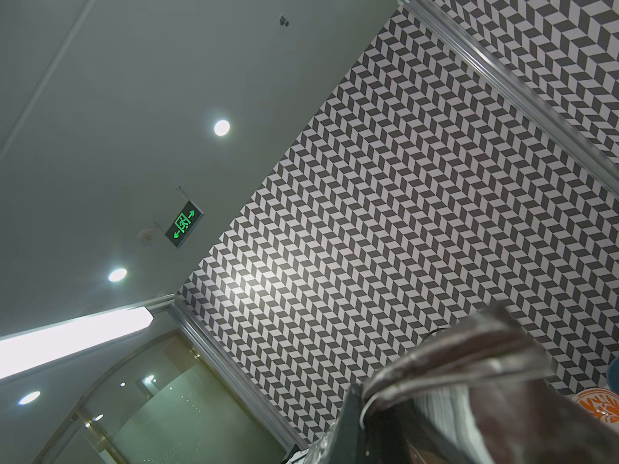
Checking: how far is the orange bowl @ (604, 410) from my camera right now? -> 38.6 cm
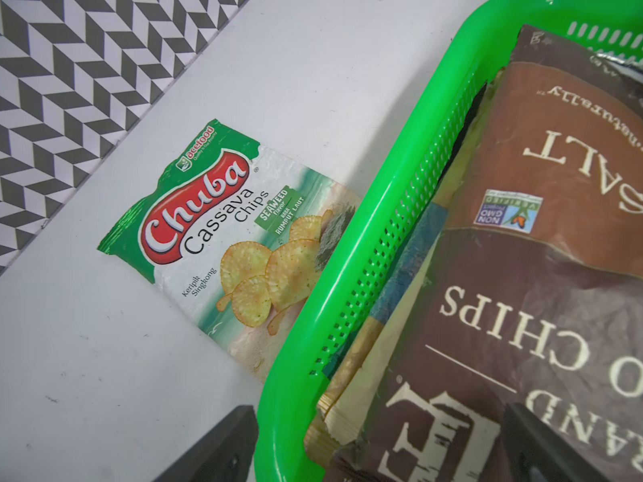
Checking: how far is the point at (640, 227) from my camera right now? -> 10.6 cm
